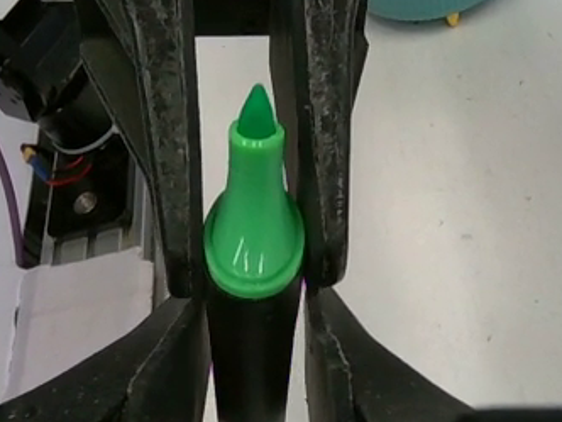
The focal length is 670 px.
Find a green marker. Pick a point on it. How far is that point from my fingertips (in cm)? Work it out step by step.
Where the fingertips would meet: pixel (258, 292), depth ≈ 14.9 cm
Green marker: pixel (254, 233), depth ≈ 10.0 cm
Ahead = object depth − fingertip depth = 10.0 − 14.9 = -4.9 cm
Right of the fingertips ≈ 0.2 cm
Down from the fingertips ≈ -1.4 cm
Straight-line distance = √(ahead² + right² + down²) = √((-4.9)² + 0.2² + (-1.4)²) = 5.1 cm
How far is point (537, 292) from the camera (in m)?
0.378
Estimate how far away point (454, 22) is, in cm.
50.1
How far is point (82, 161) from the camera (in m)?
0.540
